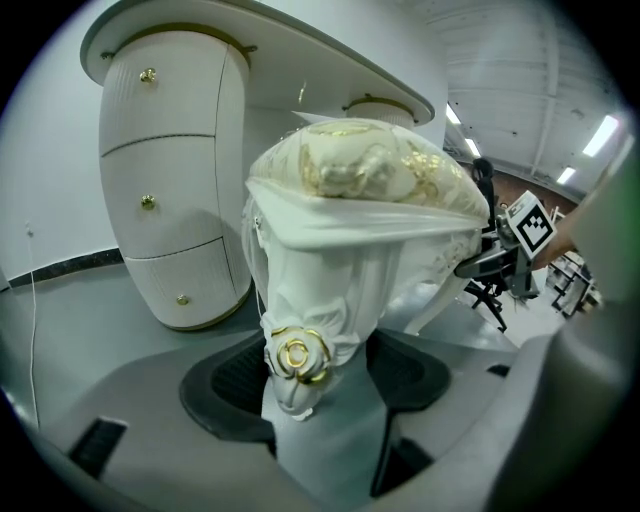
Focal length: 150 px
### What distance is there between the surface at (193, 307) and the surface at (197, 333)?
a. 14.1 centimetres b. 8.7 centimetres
b

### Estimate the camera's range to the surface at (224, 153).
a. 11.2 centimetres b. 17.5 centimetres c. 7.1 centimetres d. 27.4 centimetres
d

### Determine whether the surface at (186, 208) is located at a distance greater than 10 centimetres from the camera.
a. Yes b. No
a

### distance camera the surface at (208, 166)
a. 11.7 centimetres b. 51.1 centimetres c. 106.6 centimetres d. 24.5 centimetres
d

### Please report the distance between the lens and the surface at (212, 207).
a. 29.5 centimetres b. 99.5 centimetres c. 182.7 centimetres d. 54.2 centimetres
a

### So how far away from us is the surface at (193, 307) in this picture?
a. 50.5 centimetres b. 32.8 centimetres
b

